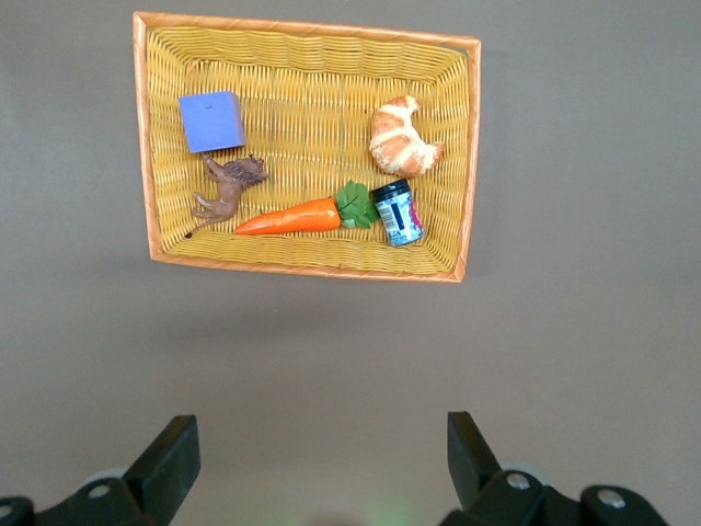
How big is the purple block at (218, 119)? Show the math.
Actual size ≈ 6.5 cm
Edges: (184, 126), (240, 116)
Size in pixels = sqrt((240 - 184)^2 + (126 - 116)^2) = 57 px
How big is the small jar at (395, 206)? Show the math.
Actual size ≈ 7.7 cm
Edges: (388, 184), (407, 242)
Size in pixels = sqrt((407 - 388)^2 + (242 - 184)^2) = 61 px
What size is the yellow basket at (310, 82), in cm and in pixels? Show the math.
Actual size ≈ 39.4 cm
Edges: (140, 138), (475, 160)
Size in pixels = sqrt((475 - 140)^2 + (160 - 138)^2) = 336 px
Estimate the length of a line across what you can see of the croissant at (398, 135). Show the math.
Actual size ≈ 9.5 cm
Edges: (380, 107), (422, 173)
Size in pixels = sqrt((422 - 380)^2 + (173 - 107)^2) = 78 px
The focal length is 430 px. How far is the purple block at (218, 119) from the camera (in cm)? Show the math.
Distance = focal length * actual size / size in pixels = 430 * 6.5 / 57 = 49.0 cm
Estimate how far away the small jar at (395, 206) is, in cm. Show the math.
Distance = focal length * actual size / size in pixels = 430 * 7.7 / 61 = 54.3 cm
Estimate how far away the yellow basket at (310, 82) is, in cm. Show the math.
Distance = focal length * actual size / size in pixels = 430 * 39.4 / 336 = 50.4 cm
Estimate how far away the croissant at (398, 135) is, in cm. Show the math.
Distance = focal length * actual size / size in pixels = 430 * 9.5 / 78 = 52.4 cm
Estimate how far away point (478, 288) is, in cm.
59.2
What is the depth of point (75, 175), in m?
0.561
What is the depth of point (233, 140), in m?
0.501
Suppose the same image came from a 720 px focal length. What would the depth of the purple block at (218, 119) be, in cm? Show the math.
Distance = focal length * actual size / size in pixels = 720 * 6.5 / 57 = 82.1 cm
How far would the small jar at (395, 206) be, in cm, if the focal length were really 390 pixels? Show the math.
Distance = focal length * actual size / size in pixels = 390 * 7.7 / 61 = 49.2 cm
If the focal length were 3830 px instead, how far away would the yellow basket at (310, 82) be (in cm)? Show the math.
Distance = focal length * actual size / size in pixels = 3830 * 39.4 / 336 = 449.1 cm
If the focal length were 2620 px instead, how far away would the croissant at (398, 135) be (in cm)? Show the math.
Distance = focal length * actual size / size in pixels = 2620 * 9.5 / 78 = 319.1 cm
